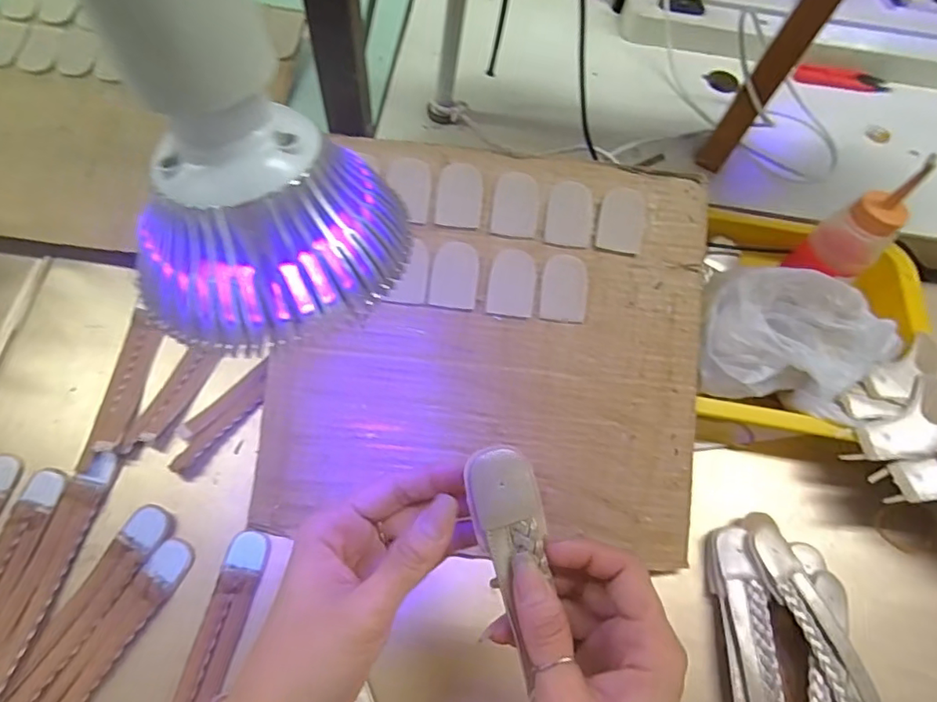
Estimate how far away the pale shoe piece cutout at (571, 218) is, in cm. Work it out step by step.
Edges: (568, 180), (568, 247)
Physical size ≈ 4.8 cm
Size in the image = 247 − 180 = 67 px
Focal length ≈ 540 px
Depth = focal length × physical size / size in the image = 540 × 4.8 / 67 = 38.7 cm
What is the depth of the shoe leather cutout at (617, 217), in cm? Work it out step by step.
Edges: (620, 187), (620, 253)
Physical size ≈ 4.8 cm
Size in the image = 253 − 187 = 66 px
Depth = focal length × physical size / size in the image = 540 × 4.8 / 66 = 39.3 cm
